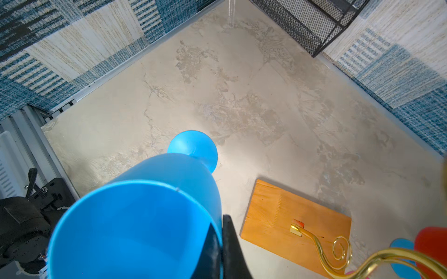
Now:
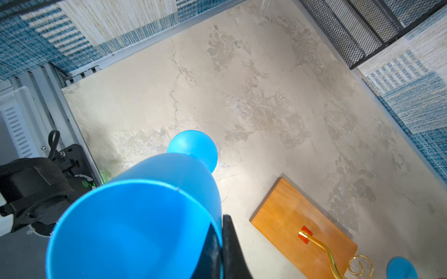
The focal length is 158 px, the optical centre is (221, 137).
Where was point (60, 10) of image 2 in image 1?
[28, 55]
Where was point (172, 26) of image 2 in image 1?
[142, 49]
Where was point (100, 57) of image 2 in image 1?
[78, 90]
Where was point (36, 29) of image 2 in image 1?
[9, 77]
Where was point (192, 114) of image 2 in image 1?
[168, 129]
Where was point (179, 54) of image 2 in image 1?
[149, 74]
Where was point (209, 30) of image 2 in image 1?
[175, 46]
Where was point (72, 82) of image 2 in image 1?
[51, 119]
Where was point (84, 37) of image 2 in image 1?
[57, 75]
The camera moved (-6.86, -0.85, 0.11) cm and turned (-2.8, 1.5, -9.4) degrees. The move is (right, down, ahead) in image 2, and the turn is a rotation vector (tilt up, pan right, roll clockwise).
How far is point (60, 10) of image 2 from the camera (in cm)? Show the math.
Match in image 1: (28, 55)
Lens distortion: small, but non-square pixels can throw off triangulation
Depth by eye ≈ 33.6 cm
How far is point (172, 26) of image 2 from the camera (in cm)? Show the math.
Match in image 1: (142, 49)
Lens distortion: small, but non-square pixels can throw off triangulation
Depth by eye ≈ 50.2 cm
